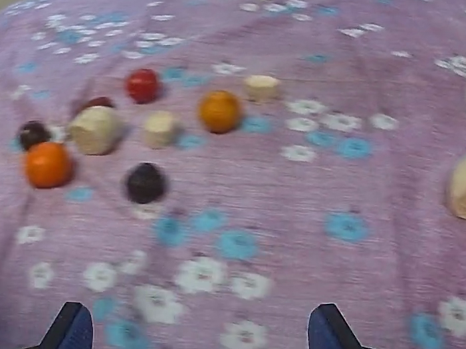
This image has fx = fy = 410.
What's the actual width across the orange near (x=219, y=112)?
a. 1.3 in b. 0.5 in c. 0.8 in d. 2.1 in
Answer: a.
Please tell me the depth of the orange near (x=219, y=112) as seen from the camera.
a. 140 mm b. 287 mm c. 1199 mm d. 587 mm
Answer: b.
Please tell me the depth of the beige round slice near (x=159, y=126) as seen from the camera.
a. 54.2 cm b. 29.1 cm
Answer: b.
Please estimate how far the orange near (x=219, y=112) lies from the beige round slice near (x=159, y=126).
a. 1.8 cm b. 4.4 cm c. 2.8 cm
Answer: b.
